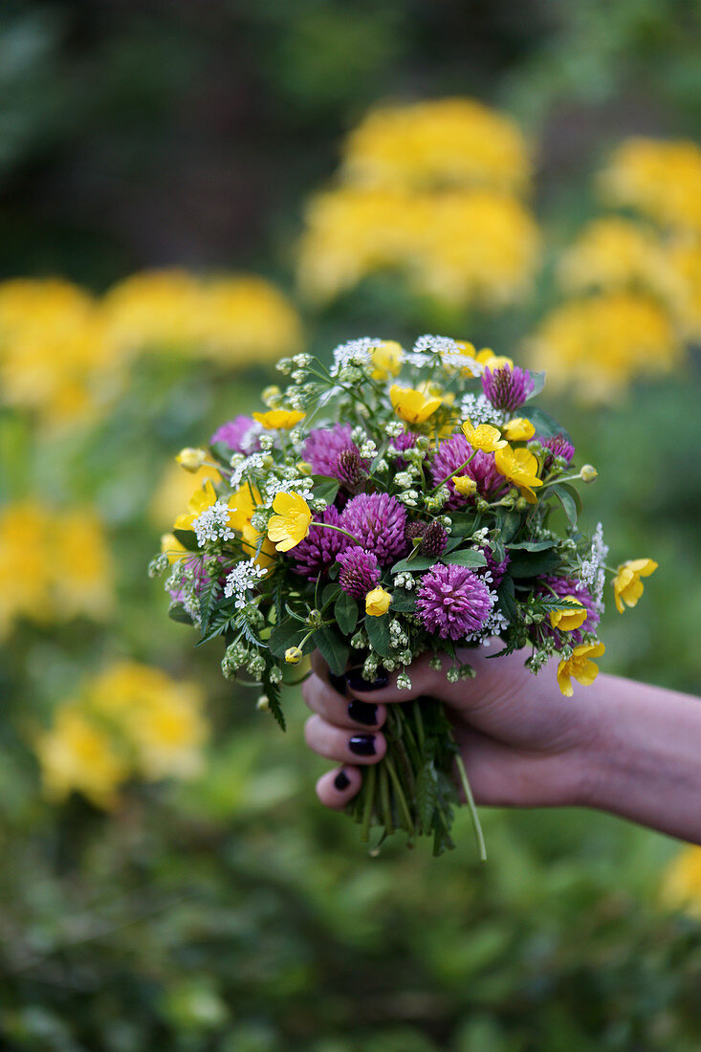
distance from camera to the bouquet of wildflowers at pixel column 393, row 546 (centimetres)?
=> Depth: 47.7 cm.
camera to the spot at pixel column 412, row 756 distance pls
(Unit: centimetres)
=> Approximately 53.8 cm.
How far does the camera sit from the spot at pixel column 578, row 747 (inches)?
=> Close to 22.2 in.
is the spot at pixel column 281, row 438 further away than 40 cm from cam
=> Yep
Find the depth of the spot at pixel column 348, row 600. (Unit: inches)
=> The camera is 18.6 in from the spot at pixel column 348, row 600.
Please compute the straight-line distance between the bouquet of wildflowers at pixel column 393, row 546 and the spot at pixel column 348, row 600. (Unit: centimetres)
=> My estimate is 2.4 cm.
